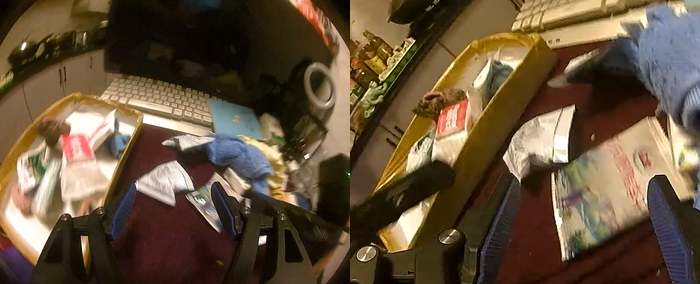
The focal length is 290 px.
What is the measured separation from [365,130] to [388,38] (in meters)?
0.668

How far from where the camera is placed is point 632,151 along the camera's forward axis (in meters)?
0.170

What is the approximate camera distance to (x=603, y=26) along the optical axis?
0.961 ft

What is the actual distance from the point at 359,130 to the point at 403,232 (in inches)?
31.90

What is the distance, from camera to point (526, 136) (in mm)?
246

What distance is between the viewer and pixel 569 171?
0.203m

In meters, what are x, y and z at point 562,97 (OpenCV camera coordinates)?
(0.036, -0.044, 0.281)

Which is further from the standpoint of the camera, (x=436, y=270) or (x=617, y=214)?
(x=617, y=214)

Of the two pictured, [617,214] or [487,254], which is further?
[617,214]

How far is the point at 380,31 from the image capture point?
4.476ft

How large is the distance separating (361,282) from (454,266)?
2.8 centimetres

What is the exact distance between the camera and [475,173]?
11.65 inches

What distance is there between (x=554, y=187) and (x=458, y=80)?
0.306 m

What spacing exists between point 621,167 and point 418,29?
1.347m

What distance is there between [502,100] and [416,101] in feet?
2.870

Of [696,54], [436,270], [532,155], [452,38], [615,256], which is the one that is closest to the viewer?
[436,270]

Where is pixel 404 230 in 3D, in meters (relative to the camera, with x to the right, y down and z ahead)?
(-0.172, 0.124, 0.373)

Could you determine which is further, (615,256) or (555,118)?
(555,118)

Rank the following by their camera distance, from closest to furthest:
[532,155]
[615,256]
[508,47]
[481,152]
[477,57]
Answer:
[615,256]
[532,155]
[481,152]
[508,47]
[477,57]

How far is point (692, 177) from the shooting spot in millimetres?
131

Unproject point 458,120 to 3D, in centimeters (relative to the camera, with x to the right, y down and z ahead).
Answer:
(-7.7, -2.4, 33.4)

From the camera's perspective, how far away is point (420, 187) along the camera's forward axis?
157 millimetres

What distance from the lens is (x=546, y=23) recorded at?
359 mm
